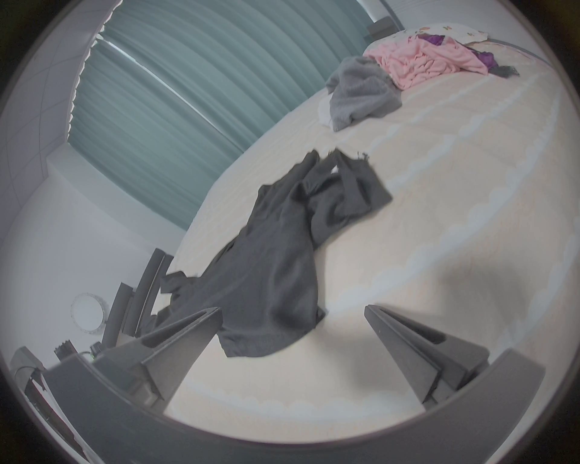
1. At what distance from the camera does the point at x=163, y=163 appear?
137.3 centimetres
2. Tell me the distance between the camera and the point at x=381, y=182.
14.1 centimetres
3. which is deeper the point at x=165, y=237 or the point at x=172, y=264
the point at x=165, y=237
4. How much larger is the depth of the point at x=176, y=164 than that of the point at x=182, y=114?
37.0 centimetres
5. Is it more than 7 centimetres from the camera to the point at x=421, y=220?
yep
6. Let me check the distance from the point at x=182, y=114 to the point at x=176, y=164.
56.5 centimetres
